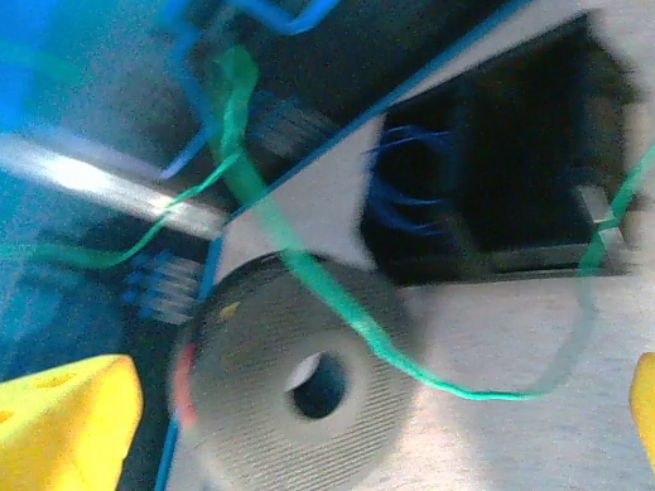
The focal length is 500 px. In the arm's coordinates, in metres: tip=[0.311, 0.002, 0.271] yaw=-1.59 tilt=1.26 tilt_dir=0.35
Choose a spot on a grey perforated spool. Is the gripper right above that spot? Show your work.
Grey perforated spool: at (264, 437)
Going straight down, the gripper lands: right of the image
Gap right in the image ≈ -0.285 m
Gap up in the image ≈ 0.046 m
Image right, in the arm's axes = (cos(yaw), sin(yaw)) = (cos(-1.59), sin(-1.59)) = (-0.019, -1.000)
Image up, in the arm's axes = (-sin(yaw), cos(yaw)) = (1.000, -0.019)
Move = gap right × image right + gap up × image up = -0.285 × (-0.019, -1.000) + 0.046 × (1.000, -0.019) = (0.051, 0.284) m
New position = tip + move = (0.311, 0.002) + (0.051, 0.284) = (0.362, 0.286) m
Length of the move = √(0.051² + 0.284²) = 0.289 m
Lined up (within 0.02 m)? 0.289 ≥ 0.02, so no
